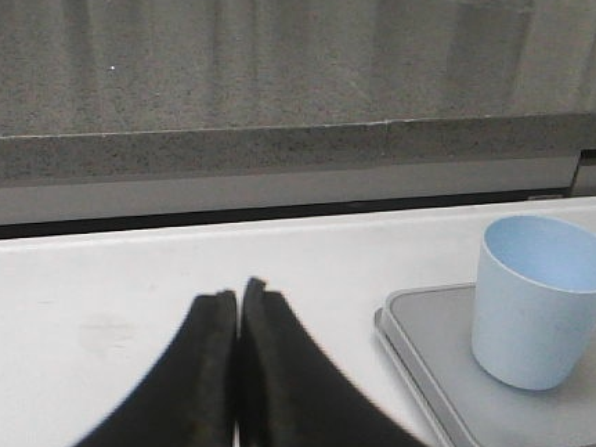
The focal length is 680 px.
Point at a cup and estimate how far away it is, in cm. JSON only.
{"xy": [533, 287], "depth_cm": 36.0}
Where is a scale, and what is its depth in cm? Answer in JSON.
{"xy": [588, 446], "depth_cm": 36.8}
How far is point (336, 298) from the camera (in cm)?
52.8
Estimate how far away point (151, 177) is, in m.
0.580
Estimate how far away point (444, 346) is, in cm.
43.2
